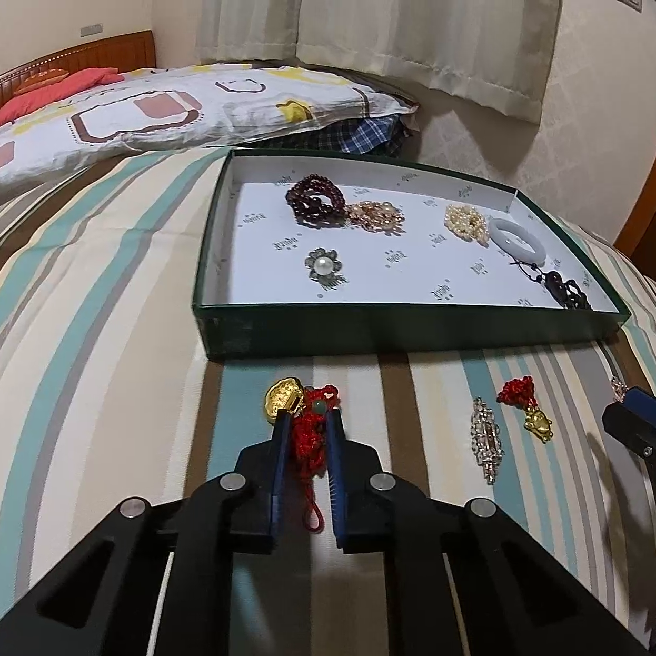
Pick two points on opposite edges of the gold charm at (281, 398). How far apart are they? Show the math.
Physical size ≈ 1.8 cm
Edge pixels: (263, 407), (303, 389)
Size in the image = √((303 - 263)² + (407 - 389)²) = 44 px
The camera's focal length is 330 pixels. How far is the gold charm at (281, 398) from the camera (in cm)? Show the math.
Depth = focal length · physical size / size in the image = 330 · 1.8 / 44 = 13.5 cm
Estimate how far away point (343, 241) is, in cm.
22.2
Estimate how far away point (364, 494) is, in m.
0.07
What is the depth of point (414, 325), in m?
0.14
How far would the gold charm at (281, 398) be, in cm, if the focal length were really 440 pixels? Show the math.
Depth = focal length · physical size / size in the image = 440 · 1.8 / 44 = 18.0 cm
